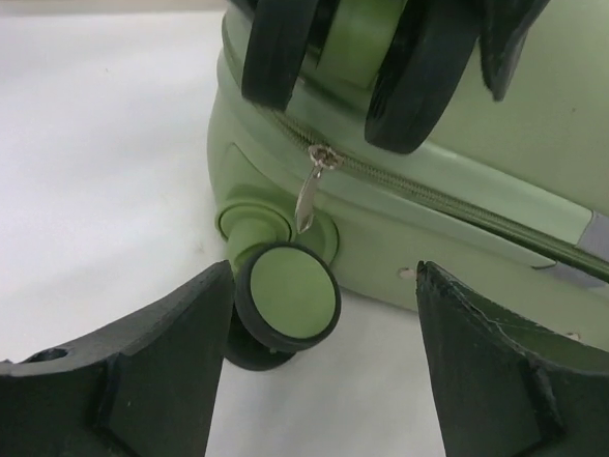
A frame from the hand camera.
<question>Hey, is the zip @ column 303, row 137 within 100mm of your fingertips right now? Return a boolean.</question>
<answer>True</answer>
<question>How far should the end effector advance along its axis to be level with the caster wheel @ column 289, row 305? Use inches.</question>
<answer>The caster wheel @ column 289, row 305: 0.9in.</answer>
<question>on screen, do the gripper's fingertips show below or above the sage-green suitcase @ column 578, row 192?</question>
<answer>The gripper's fingertips appear below the sage-green suitcase @ column 578, row 192 in the 2D image.</answer>
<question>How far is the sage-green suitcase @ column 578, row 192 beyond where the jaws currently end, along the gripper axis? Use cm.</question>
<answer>Still 5.0cm.</answer>
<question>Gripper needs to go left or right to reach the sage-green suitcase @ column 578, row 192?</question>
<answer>Right, as far as I can tell.</answer>
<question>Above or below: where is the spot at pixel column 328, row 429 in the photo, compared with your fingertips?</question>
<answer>The spot at pixel column 328, row 429 appears below the fingertips in the photo.</answer>
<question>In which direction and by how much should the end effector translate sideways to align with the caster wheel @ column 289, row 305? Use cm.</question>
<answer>It's 1.7cm to the left.</answer>
